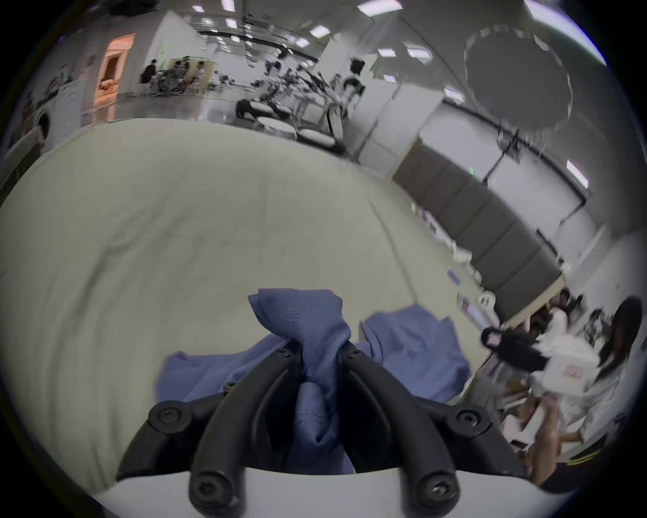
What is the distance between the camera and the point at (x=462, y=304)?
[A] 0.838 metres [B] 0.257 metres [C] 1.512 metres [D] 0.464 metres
[D] 0.464 metres

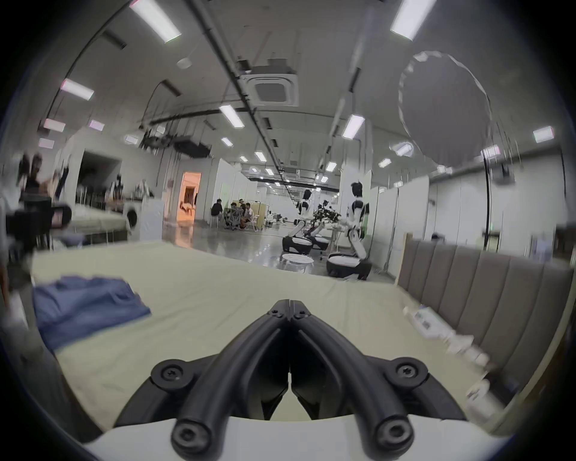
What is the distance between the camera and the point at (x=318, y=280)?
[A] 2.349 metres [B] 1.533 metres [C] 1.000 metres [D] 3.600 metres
[C] 1.000 metres

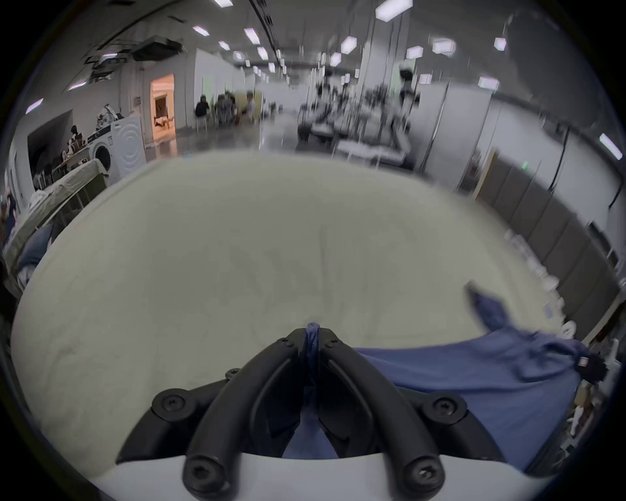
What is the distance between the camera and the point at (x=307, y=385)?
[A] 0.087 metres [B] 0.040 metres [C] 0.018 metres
[A] 0.087 metres

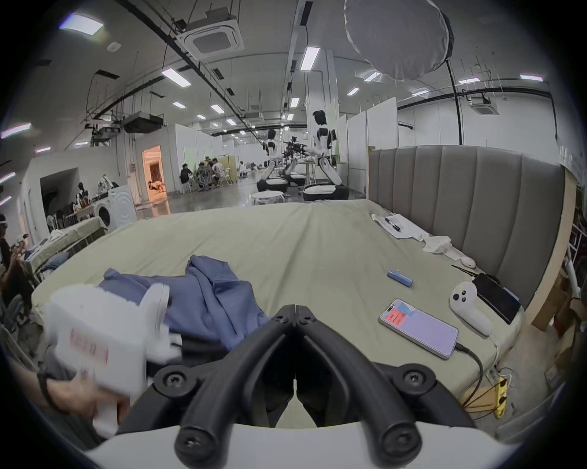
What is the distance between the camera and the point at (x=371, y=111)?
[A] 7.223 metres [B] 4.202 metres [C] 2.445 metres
[C] 2.445 metres

